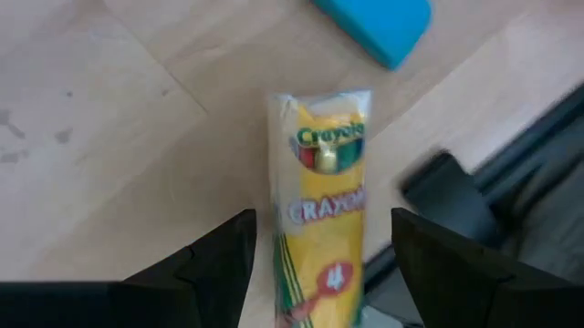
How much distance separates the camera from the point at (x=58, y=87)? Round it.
0.10 meters
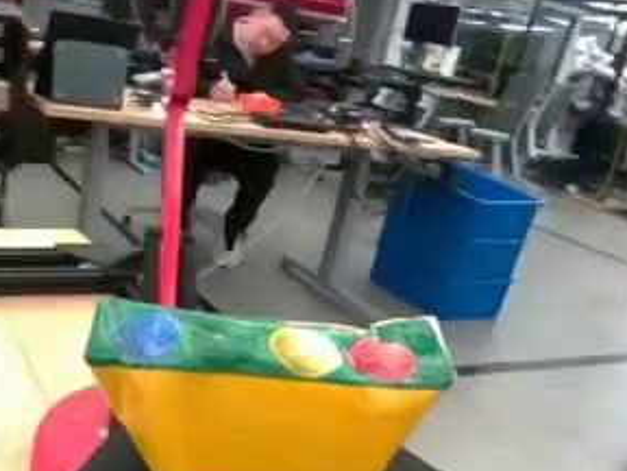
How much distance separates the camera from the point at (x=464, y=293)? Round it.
3.28 meters
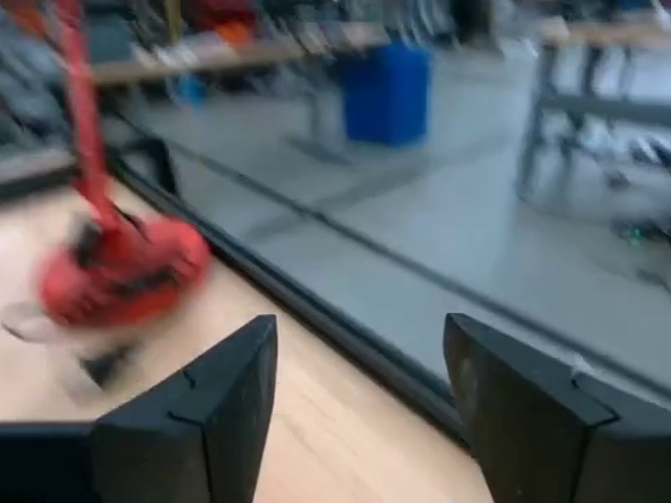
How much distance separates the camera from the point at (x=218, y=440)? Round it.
0.06 meters
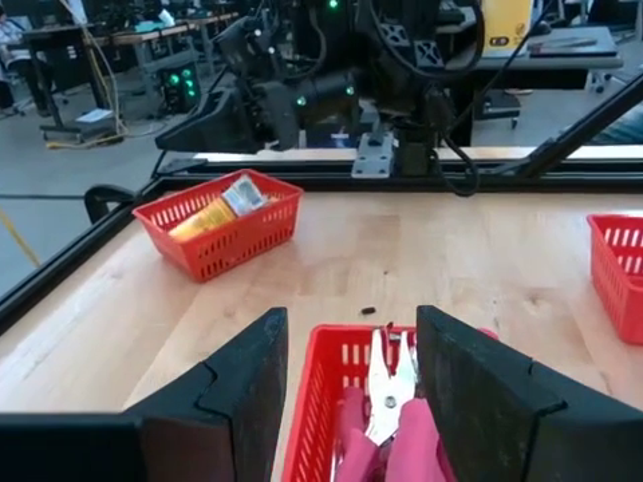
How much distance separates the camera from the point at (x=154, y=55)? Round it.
4.07 meters
